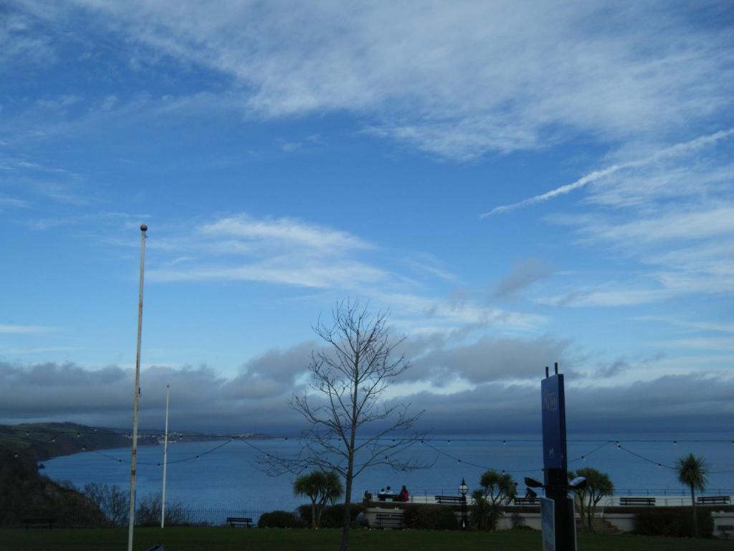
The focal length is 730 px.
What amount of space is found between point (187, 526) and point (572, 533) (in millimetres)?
28127

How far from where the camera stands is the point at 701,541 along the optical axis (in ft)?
93.4

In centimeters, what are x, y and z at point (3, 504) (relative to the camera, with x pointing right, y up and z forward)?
(-2745, -1731, 5500)

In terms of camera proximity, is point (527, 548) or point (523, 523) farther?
point (523, 523)

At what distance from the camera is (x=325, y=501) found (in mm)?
36469

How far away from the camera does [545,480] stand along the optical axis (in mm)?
12469

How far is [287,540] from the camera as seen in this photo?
26.8m

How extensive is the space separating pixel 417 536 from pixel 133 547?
1096 centimetres

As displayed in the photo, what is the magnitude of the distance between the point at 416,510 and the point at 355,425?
20350 millimetres

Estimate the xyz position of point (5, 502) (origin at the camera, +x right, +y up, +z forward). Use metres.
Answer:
(-27.51, -17.26, 55.34)

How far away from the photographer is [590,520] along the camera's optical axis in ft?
116

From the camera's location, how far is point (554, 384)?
1252cm

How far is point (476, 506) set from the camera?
34.2m

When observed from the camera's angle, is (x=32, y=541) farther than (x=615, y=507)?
No

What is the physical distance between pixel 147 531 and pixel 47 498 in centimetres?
3272

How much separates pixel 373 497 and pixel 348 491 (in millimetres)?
31938

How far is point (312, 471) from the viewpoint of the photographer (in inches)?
1364

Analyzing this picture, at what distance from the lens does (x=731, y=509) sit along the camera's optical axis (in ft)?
137

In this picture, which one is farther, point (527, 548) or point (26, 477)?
point (26, 477)

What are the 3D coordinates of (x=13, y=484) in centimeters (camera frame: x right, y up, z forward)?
(-2954, -1748, 6088)

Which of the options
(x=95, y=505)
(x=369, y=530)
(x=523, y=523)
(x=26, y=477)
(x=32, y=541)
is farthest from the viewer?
(x=26, y=477)

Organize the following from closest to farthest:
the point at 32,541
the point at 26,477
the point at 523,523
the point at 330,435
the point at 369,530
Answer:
1. the point at 330,435
2. the point at 32,541
3. the point at 369,530
4. the point at 523,523
5. the point at 26,477

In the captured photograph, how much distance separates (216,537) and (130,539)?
907cm
